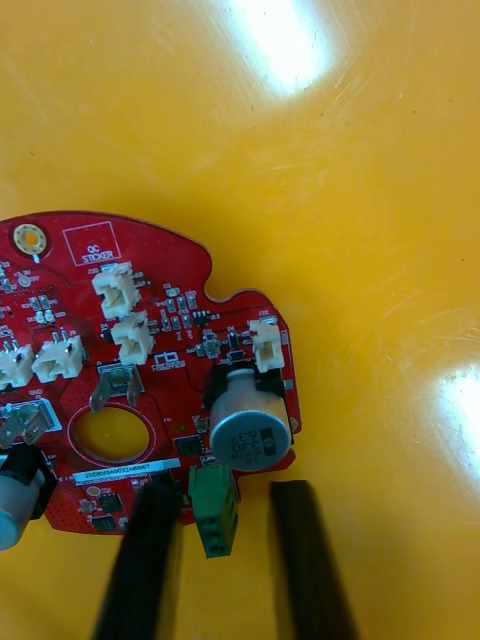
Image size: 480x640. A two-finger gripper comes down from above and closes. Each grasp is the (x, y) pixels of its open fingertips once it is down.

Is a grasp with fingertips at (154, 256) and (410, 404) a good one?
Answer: No

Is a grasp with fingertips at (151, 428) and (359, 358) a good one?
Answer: Yes

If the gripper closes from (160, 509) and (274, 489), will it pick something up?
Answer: Yes

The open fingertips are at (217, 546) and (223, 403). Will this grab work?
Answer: No

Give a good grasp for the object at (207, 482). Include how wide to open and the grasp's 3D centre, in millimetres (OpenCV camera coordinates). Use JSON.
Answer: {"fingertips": [[158, 510], [276, 484]], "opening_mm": 32, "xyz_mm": [-4, 48, 100]}

